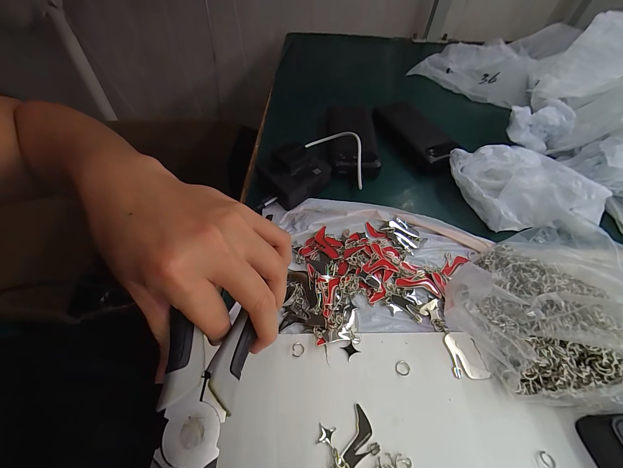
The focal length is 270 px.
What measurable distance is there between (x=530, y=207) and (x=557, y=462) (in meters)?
0.251

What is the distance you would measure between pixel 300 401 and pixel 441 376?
0.127 m

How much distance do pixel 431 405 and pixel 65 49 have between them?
43.71 inches

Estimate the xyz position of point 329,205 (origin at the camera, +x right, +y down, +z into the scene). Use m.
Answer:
(0.024, -0.038, 0.360)

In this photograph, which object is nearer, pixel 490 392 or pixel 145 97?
pixel 490 392

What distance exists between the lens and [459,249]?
12.68 inches

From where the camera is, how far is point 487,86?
0.514 m

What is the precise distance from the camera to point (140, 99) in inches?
37.29

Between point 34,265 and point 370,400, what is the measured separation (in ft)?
1.271

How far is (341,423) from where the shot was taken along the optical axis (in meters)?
0.221

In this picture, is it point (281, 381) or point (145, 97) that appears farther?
point (145, 97)

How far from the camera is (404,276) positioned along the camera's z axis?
299 mm

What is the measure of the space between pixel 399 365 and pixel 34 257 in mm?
405

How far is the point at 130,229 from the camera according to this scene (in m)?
0.143

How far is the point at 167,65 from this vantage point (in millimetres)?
912

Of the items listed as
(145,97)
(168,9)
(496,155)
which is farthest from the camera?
(145,97)

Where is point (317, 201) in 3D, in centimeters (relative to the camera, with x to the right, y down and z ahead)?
(0.8, -4.4, 36.4)

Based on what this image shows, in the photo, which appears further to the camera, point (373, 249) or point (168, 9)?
point (168, 9)

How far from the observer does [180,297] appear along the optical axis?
13.6 centimetres

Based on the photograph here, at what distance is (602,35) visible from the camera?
0.393 meters

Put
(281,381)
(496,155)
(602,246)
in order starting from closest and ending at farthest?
(281,381) → (602,246) → (496,155)

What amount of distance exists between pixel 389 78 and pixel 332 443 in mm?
856

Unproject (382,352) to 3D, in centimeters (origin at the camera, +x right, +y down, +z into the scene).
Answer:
(6.7, 11.1, 25.4)
